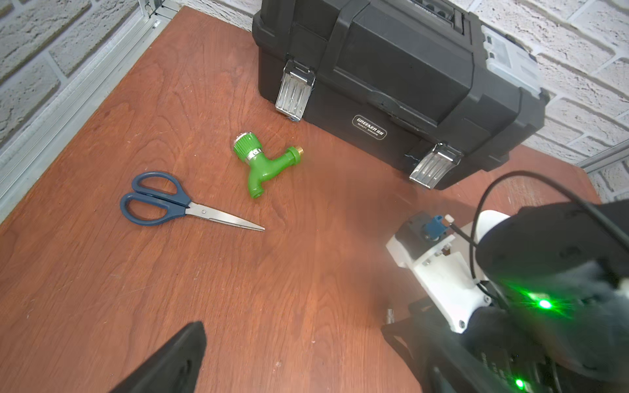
The scissors is positioned to the gripper's left.
Measured from the fingertips, the green plastic tap is 24.6 centimetres away.
